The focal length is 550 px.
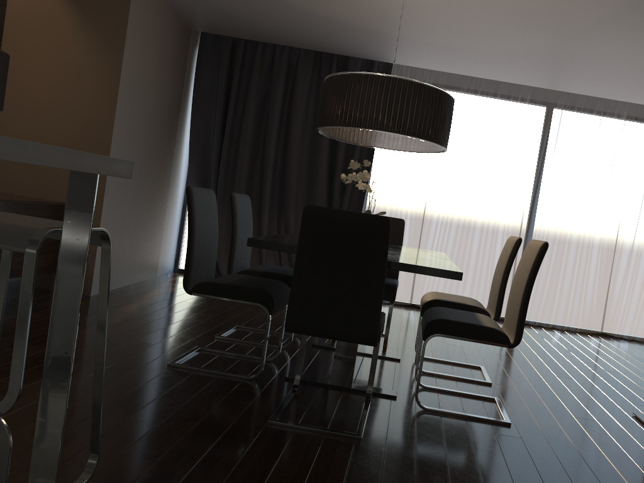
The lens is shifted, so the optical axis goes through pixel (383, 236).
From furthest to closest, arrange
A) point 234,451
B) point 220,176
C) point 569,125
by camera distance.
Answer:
point 569,125 > point 220,176 > point 234,451

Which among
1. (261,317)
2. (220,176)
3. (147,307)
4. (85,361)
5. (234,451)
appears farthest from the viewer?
(220,176)

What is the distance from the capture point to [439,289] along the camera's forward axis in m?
6.18

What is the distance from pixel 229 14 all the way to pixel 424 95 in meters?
2.67

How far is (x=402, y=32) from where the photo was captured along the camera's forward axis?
4.61 m

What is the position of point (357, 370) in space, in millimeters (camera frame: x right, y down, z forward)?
(-152, 798, 3292)

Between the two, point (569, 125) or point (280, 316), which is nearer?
point (280, 316)

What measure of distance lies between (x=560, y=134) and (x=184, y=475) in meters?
5.40

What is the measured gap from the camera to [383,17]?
4.35m

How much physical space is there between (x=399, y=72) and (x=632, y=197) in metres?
2.97

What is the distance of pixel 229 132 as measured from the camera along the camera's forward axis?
578 centimetres

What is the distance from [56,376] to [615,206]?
6003 mm

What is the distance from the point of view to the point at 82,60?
423 centimetres

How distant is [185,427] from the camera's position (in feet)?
7.29

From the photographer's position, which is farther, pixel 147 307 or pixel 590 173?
pixel 590 173

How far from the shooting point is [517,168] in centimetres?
614

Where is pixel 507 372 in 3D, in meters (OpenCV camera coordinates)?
(0.89, 0.97, 3.94)

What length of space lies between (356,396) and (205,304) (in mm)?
2217

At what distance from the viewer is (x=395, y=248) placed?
3.78 metres

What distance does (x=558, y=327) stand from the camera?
20.4 ft

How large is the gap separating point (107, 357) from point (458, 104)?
4397 mm

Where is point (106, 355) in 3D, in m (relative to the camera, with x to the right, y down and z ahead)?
(-1.47, 0.64, 2.95)

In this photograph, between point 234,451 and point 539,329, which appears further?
point 539,329
